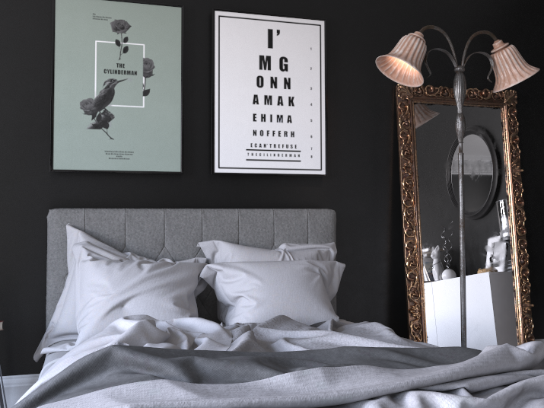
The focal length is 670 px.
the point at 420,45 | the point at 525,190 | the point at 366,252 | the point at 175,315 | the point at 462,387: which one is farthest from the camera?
the point at 525,190

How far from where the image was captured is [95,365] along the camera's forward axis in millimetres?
2180

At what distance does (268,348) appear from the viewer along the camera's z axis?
9.40 feet

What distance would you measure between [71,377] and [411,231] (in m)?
2.93

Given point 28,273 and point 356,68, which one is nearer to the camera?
point 28,273

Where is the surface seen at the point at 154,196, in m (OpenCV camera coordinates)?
(-0.73, -0.05, 4.27)

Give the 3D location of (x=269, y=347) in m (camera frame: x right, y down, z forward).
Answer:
(-0.01, 0.61, 2.87)

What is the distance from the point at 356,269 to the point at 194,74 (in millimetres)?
1697

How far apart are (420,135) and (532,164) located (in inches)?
39.5

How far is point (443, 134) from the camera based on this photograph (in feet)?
15.7

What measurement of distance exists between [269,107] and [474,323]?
6.77 feet

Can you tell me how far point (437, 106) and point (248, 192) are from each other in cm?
152

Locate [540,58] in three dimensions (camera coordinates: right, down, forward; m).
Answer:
(2.07, -1.12, 5.09)

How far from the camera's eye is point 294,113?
4484mm

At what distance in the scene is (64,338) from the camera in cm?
368

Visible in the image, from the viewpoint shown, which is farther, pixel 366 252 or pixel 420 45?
pixel 366 252

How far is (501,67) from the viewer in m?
4.19

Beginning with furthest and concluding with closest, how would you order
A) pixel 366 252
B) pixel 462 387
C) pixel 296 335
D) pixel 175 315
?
pixel 366 252
pixel 175 315
pixel 296 335
pixel 462 387

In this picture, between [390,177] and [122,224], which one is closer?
[122,224]

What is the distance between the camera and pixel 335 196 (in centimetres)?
460

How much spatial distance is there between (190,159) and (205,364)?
232cm

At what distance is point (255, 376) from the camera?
2.16 meters

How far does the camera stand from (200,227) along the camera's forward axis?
4.17 m
